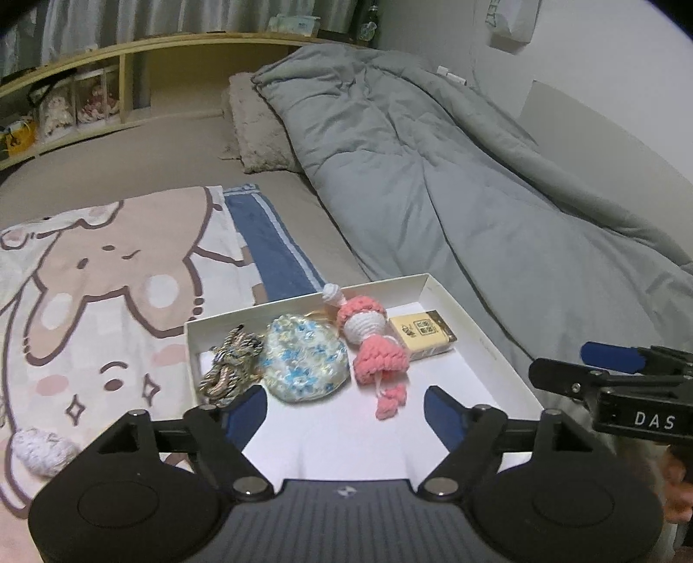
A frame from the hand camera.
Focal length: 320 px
**How far does the pink crochet doll lie from the point of view of this shot? Use a full sentence.**
The distance from the camera to the pink crochet doll is 0.33 m.

**camera to the cartoon blanket @ [108, 277] distance pls
Tell me briefly.**
The depth at the cartoon blanket @ [108, 277] is 0.37 m.

**By how much does the camera's distance to the spot at [237, 284] exceed its distance to the spot at [477, 468]? Use a full sentence.**
Depth-wise, the spot at [237, 284] exceeds the spot at [477, 468] by 0.33 m.

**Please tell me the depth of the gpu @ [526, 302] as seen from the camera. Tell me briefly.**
I can't see the gpu here.

**Along the viewing direction, how far away is the white box @ [468, 324]? Use a full sentence.**
In camera coordinates, the white box @ [468, 324] has a depth of 0.38 m.

